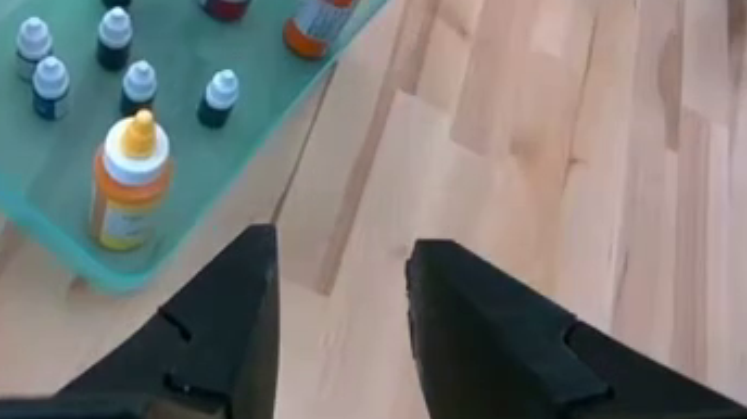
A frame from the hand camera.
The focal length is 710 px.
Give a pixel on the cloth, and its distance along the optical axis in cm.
cloth not found
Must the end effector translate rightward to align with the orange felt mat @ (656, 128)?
orange felt mat not found
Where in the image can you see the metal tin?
no metal tin visible
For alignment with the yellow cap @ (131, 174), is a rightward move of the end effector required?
no
